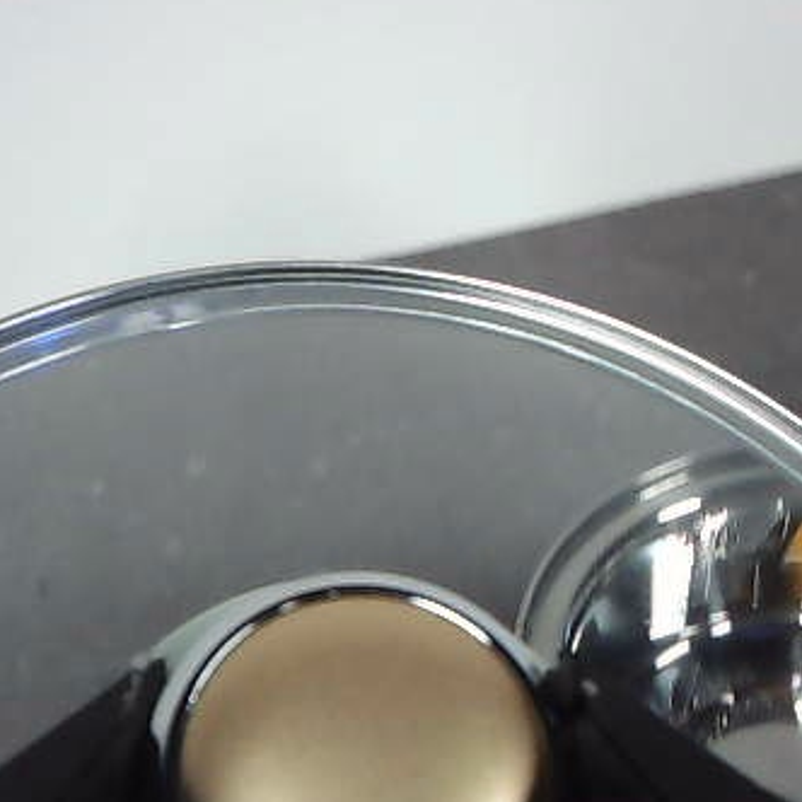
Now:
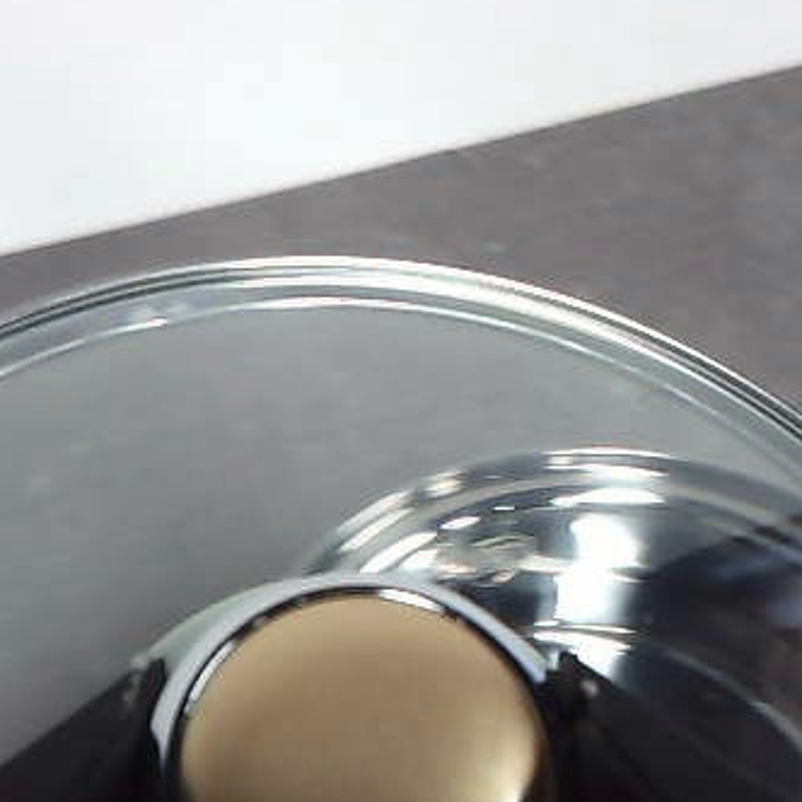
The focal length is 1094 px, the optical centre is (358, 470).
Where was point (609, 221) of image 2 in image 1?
out of view
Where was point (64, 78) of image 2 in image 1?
[354, 123]
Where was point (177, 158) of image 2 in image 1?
[446, 194]
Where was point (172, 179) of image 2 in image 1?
[440, 214]
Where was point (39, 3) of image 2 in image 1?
[340, 57]
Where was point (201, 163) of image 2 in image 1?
[468, 199]
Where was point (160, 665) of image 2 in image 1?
on the gripper
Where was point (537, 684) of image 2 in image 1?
on the gripper
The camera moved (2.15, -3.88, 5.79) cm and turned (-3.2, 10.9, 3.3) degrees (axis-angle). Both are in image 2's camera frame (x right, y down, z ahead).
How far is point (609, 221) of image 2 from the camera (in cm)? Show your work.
Same point in image 1: out of view, so can't triangulate
Depth ~ 77.3 cm
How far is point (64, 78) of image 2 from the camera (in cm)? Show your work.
Same point in image 1: (354, 123)
Lens distortion: small
Corrected for the turn = (354, 123) rotated by (3.2, -10.9, -3.3) degrees = (118, 53)
Shift in x = 118 - 64 = 54 px
Pixels from centre = 118 - 358 = -240 px
Depth = (focal length * move right - pixels from centre * move ahead) / shift = (1094 * 2.15 - (-240) * 5.79) / 54 = (2352.1 - (-1389.6)) / 54 = 3741.7 / 54 = 69.3 cm
